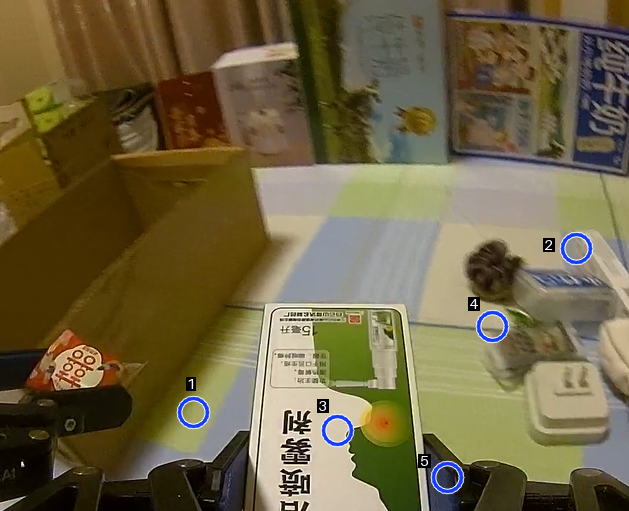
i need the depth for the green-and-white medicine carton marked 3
Looks like 4.7 inches.
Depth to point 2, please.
17.7 inches or so.
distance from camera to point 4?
Maybe 16.1 inches.
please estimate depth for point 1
About 14.9 inches from the camera.
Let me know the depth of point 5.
Roughly 3.8 inches.
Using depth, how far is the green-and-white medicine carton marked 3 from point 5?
Roughly 1.3 inches.
